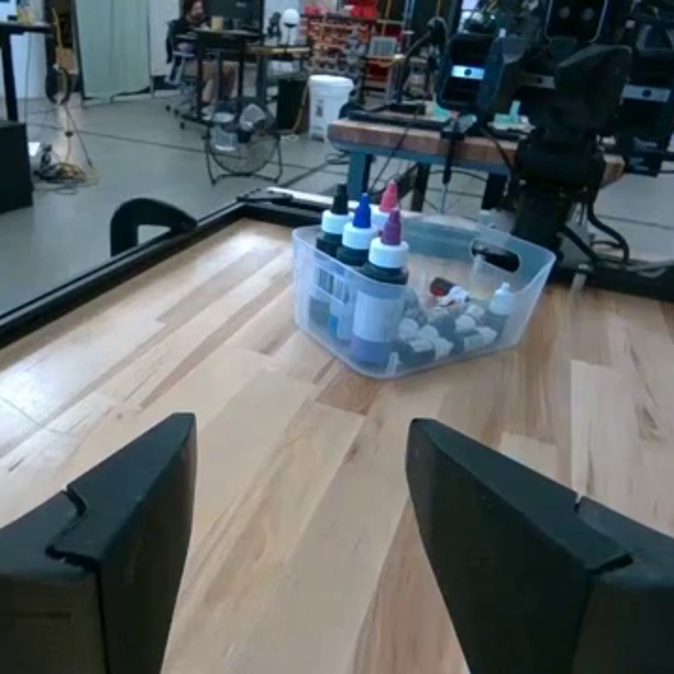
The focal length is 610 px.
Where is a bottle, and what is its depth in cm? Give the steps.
Position in the image: (380, 298)
Edges: (370, 363), (395, 210)
Size in the image = sqrt((395 - 370)^2 + (363 - 210)^2) = 155 px
Physical size ≈ 11.7 cm
Distance = focal length * physical size / size in the image = 610 * 11.7 / 155 = 46.0 cm
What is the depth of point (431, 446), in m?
0.093
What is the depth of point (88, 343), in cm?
49.3
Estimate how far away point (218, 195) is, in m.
3.808
